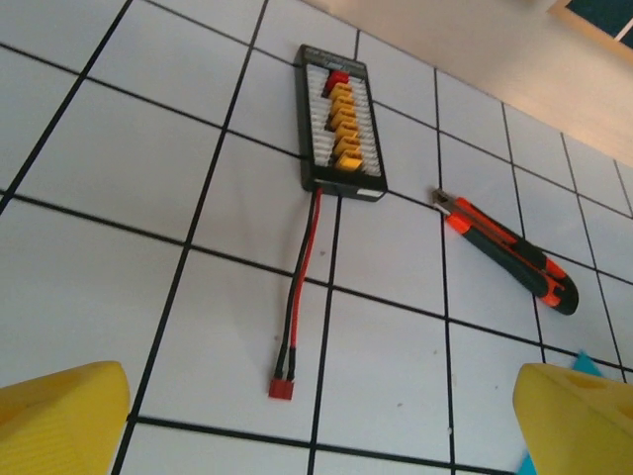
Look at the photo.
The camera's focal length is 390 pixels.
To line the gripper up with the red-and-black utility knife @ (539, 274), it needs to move 19 cm right.
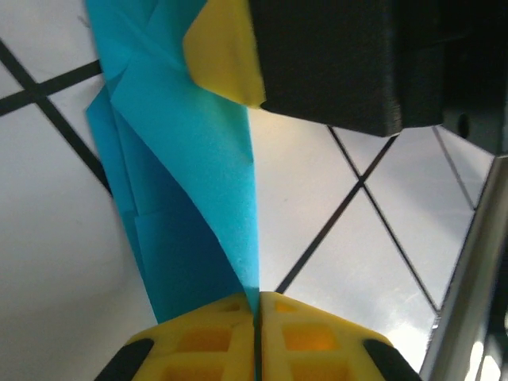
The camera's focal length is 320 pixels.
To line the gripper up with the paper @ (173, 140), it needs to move 3 cm left.
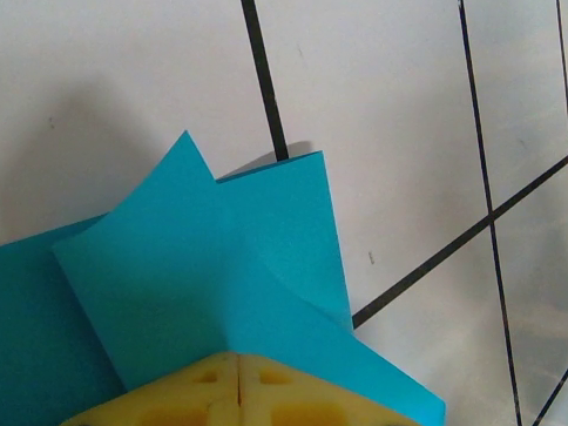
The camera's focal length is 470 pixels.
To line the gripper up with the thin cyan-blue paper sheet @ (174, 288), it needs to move 1 cm left.
